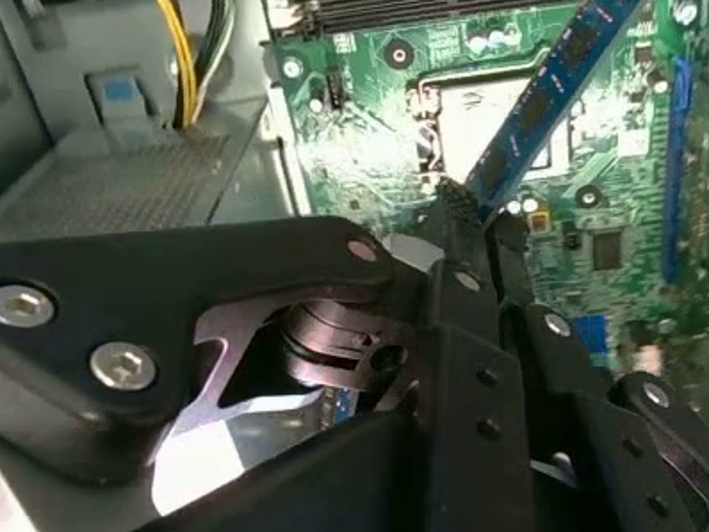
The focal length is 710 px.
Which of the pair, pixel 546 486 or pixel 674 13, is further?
pixel 674 13

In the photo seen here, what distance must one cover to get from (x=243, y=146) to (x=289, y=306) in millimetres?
162

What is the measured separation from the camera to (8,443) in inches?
2.80

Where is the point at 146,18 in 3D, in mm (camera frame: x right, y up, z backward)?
(-83, 99, -293)

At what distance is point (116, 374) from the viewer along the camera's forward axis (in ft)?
0.237

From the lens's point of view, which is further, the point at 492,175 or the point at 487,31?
the point at 487,31

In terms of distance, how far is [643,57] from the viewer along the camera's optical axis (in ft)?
0.905

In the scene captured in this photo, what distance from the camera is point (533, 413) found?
0.344ft

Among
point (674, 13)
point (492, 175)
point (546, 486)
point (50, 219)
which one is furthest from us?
point (674, 13)

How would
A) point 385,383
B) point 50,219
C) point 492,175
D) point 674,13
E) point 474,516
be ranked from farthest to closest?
point 674,13, point 50,219, point 492,175, point 385,383, point 474,516

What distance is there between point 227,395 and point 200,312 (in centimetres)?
2.0

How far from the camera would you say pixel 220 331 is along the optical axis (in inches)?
3.67

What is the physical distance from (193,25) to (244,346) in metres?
0.222

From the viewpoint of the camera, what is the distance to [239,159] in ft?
0.830

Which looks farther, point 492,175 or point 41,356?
point 492,175

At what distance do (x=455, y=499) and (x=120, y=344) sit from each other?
0.125 ft

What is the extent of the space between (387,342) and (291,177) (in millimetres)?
212

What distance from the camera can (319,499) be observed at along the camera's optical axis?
2.80 inches

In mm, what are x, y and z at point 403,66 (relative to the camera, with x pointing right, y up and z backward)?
(20, 80, -286)

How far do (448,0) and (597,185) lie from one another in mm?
106

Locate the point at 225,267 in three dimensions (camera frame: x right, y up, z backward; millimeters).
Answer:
(-17, 0, -95)

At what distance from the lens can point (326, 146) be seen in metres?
0.307

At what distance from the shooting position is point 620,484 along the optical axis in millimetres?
80
